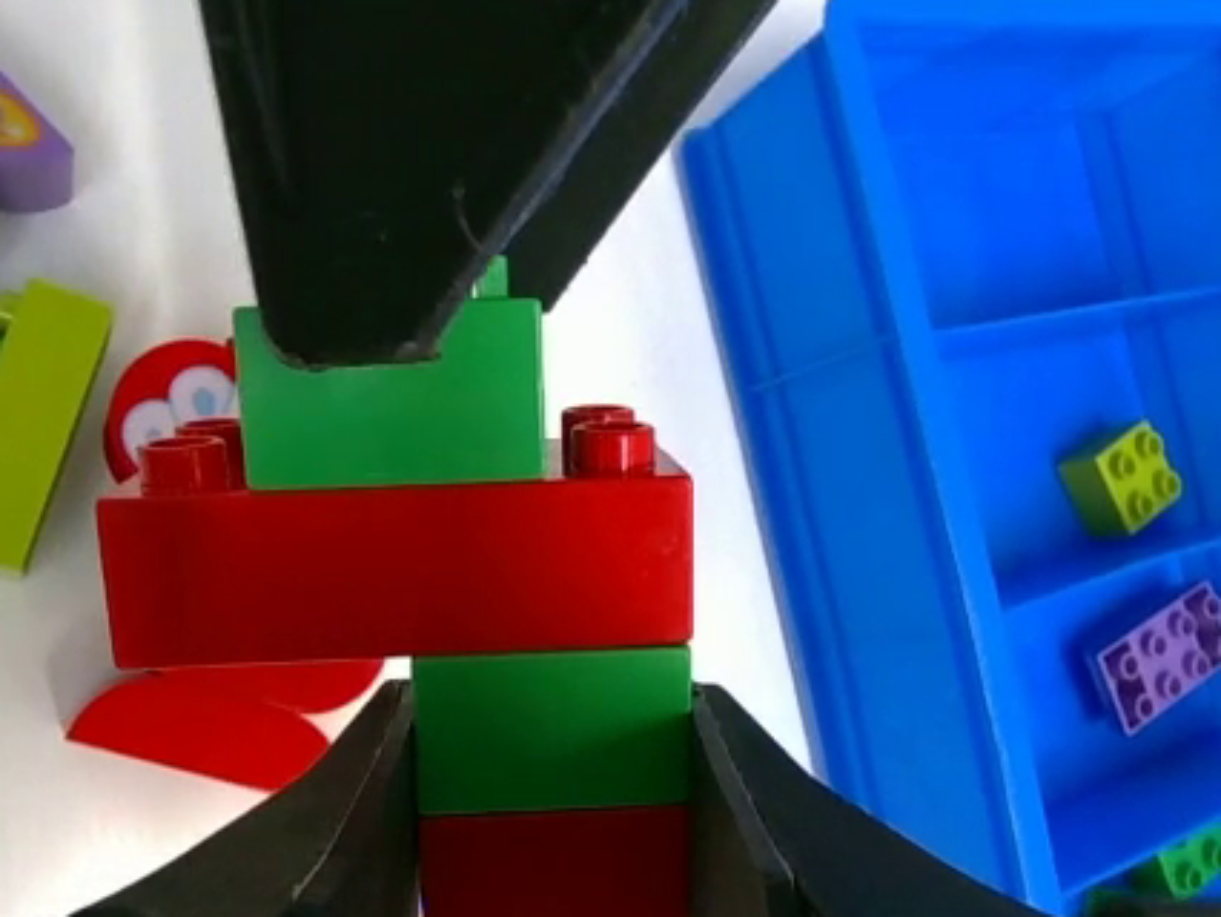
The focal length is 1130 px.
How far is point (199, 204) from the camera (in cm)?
29.5
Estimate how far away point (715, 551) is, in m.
0.352
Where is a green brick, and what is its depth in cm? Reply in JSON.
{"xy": [520, 732], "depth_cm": 12.6}
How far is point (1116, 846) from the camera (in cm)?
34.1
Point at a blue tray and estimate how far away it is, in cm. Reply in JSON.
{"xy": [1010, 222], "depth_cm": 41.6}
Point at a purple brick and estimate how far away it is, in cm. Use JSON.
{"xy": [1182, 643], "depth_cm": 40.4}
